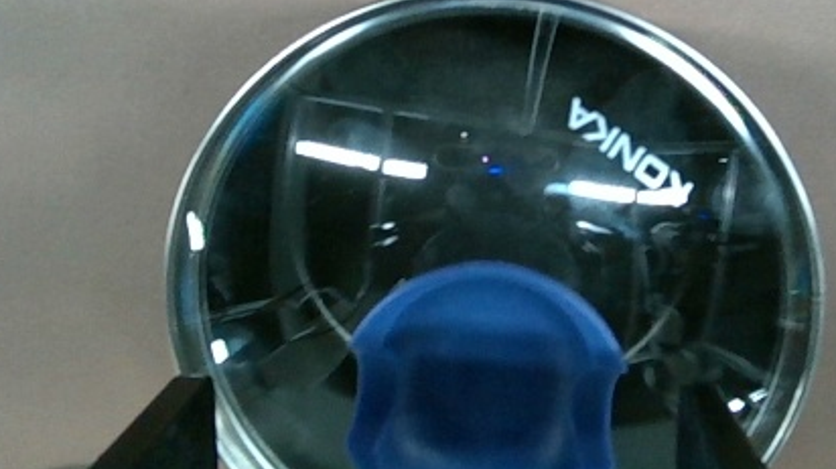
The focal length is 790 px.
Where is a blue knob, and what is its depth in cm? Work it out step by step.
Position in the image: (481, 419)
Endpoints: (355, 396), (611, 407)
Span in pixels = sqrt((611 - 355)**2 + (407 - 396)**2) = 256 px
Actual span ~ 5.1 cm
Distance = focal length * actual span / span in pixels = 790 * 5.1 / 256 = 15.7 cm
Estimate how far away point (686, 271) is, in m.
0.220
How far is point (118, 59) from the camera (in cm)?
28.1
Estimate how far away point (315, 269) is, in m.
0.224
